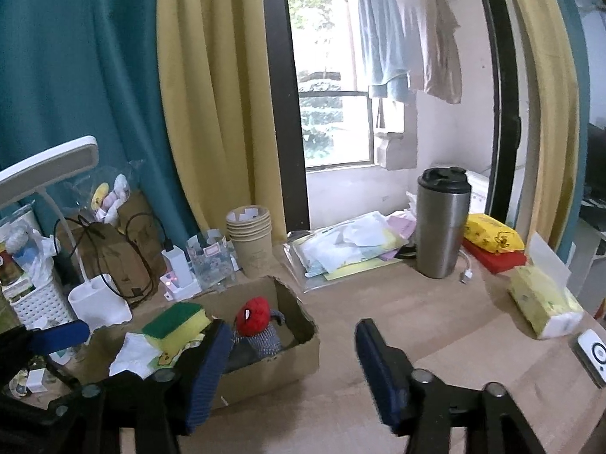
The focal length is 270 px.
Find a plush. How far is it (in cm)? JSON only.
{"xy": [254, 315], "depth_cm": 27.7}
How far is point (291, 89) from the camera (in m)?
0.48
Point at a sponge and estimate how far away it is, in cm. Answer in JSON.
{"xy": [175, 322], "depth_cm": 25.4}
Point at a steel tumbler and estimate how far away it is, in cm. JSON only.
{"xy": [440, 221], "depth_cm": 34.6}
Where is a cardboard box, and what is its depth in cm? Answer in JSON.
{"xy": [291, 360], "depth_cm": 24.3}
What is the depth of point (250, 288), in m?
0.34
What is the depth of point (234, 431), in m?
0.23
